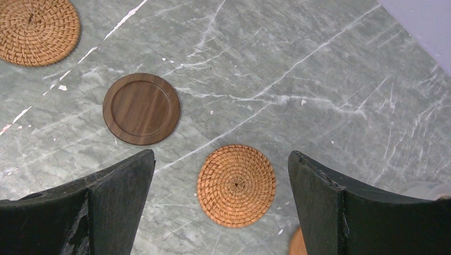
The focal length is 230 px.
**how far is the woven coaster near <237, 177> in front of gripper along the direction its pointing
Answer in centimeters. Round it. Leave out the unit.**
6

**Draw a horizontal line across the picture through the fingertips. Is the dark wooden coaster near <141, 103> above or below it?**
above

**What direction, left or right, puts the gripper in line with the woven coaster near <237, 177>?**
right

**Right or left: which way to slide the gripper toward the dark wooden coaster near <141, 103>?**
left

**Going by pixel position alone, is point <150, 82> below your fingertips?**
no

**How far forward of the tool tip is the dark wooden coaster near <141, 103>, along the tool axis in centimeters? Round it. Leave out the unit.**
12

